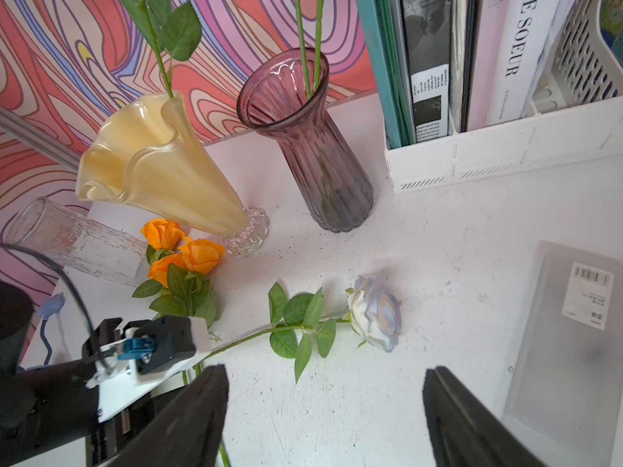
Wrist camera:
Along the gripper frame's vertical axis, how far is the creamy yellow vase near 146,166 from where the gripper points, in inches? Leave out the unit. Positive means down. -1
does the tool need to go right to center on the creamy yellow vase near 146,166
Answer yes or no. No.
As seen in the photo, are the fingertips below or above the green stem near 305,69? Below.
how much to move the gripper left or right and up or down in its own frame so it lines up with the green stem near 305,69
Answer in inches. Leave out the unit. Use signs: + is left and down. [+1, -4]
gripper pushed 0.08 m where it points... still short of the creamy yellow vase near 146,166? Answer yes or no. Yes.
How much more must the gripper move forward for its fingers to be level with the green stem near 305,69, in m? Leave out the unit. 0.24
